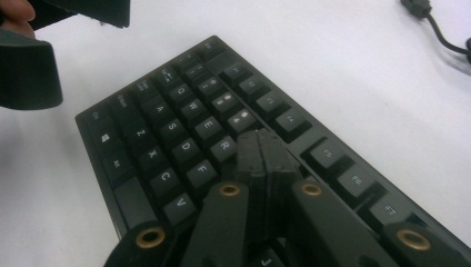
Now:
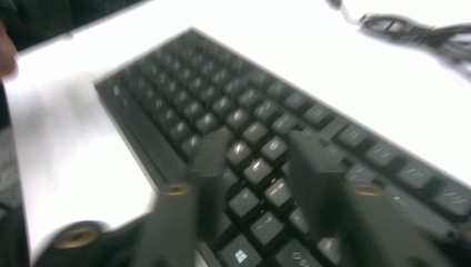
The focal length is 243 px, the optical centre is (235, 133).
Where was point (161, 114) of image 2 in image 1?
[170, 198]
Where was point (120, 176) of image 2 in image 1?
out of view
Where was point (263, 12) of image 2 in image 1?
[312, 15]
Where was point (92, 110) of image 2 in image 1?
[74, 155]
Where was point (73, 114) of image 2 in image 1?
[48, 157]
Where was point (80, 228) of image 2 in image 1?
on the gripper
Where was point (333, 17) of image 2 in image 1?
[415, 34]
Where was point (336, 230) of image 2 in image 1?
on the gripper
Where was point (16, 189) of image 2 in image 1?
out of view
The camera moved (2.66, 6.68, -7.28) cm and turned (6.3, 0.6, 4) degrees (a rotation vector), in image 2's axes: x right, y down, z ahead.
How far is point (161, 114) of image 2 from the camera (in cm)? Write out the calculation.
In image 1: (170, 198)
Lens distortion: small
With the camera's turn undone = (170, 198) rotated by (-6.3, -0.6, -4) degrees = (171, 233)
Shift in y = 233 - 114 = 119 px
Pixels from centre = 233 - 133 = 100 px
Depth = (focal length · move down - pixels from centre · move ahead) / shift = (243 · 6.68 - 100 · (-7.28)) / 119 = (1623.24 - (-728)) / 119 = 2351.24 / 119 = 19.8 cm
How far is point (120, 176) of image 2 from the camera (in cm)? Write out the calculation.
In image 1: out of view, so can't triangulate
Depth ≈ 18.8 cm
